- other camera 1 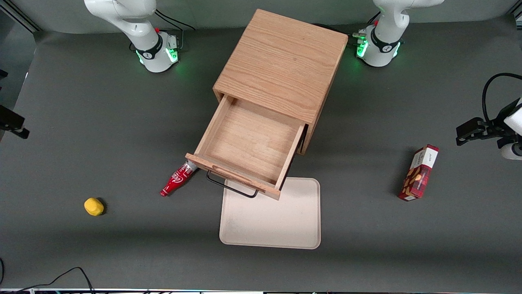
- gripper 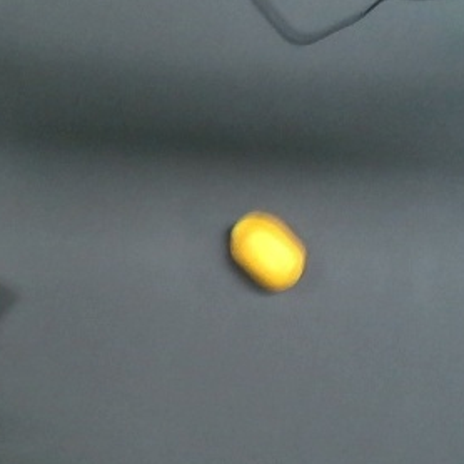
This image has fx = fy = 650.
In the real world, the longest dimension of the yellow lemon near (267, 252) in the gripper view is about 3 inches.
